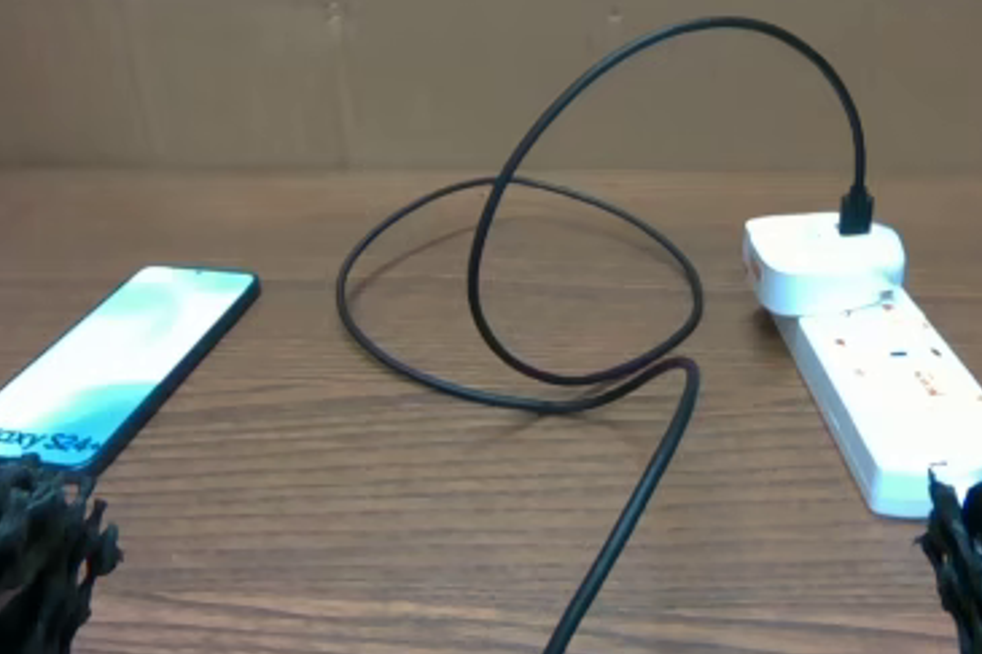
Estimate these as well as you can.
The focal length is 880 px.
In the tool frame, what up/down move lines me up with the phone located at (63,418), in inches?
down 6.8 in
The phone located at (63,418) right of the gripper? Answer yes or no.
no
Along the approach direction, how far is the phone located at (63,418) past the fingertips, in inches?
9.3 in
